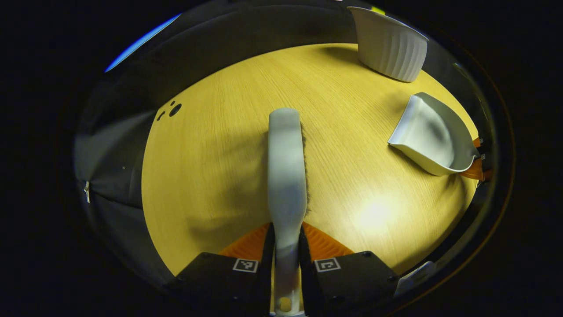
Query: distance from camera to point [246, 243]?
Result: 85 mm
Query: Could you estimate how far point [318, 226] is from the camera?
Result: 140 mm
Query: Work out how far point [309, 247] is from the camera's viewpoint.
Result: 81 mm
Query: Tell me the distance from the viewpoint to point [341, 249].
Result: 73 mm
Query: Give me the depth of point [294, 251].
Result: 89 mm
